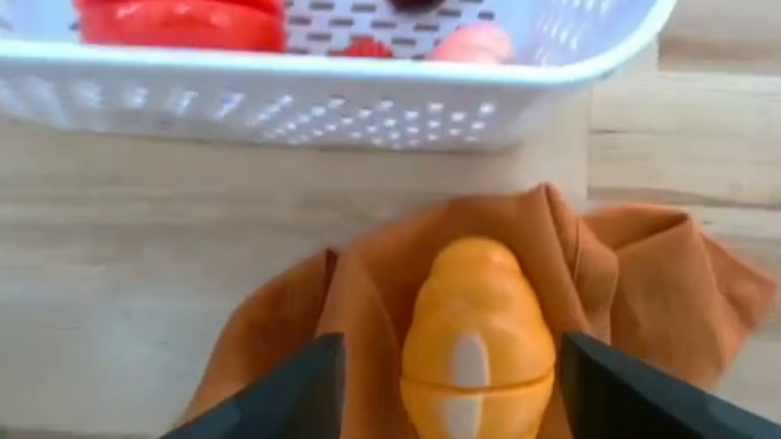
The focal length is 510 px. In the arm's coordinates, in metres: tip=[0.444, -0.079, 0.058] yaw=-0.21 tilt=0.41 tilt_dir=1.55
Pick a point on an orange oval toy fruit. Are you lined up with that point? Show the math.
Orange oval toy fruit: pixel (479, 345)
Spot straight below the gripper: (459, 339)
Error right in the picture: about 0.005 m
Error up in the picture: about -0.001 m
Picture right, in the arm's axes = (cos(yaw), sin(yaw)) = (cos(-0.21), sin(-0.21)) = (0.978, -0.208)
Picture up, in the arm's axes = (-sin(yaw), cos(yaw)) = (0.208, 0.978)
Move = error right * picture right + error up * picture up = 0.005 * (0.978, -0.208) + (-0.001) * (0.208, 0.978) = (0.005, -0.002) m
Goal = tip + move = (0.444, -0.079) + (0.005, -0.002) = (0.449, -0.081) m
Distance to move = sqrt(0.005^2 + (-0.002)^2) = 0.005 m
Lined up (within 0.02 m)? 0.005 < 0.02, so yes
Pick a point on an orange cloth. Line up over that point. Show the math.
Orange cloth: pixel (640, 282)
Spot straight below the gripper: (459, 339)
Error right in the picture: about 0.055 m
Error up in the picture: about 0.016 m
Picture right, in the arm's axes = (cos(yaw), sin(yaw)) = (cos(-0.21), sin(-0.21)) = (0.978, -0.208)
Picture up, in the arm's axes = (-sin(yaw), cos(yaw)) = (0.208, 0.978)
Move = error right * picture right + error up * picture up = 0.055 * (0.978, -0.208) + 0.016 * (0.208, 0.978) = (0.057, 0.004) m
Goal = tip + move = (0.444, -0.079) + (0.057, 0.004) = (0.501, -0.075) m
Distance to move = sqrt(0.057^2 + 0.004^2) = 0.057 m
Lined up before moving (within 0.02 m)? 0.057 >= 0.02, so no
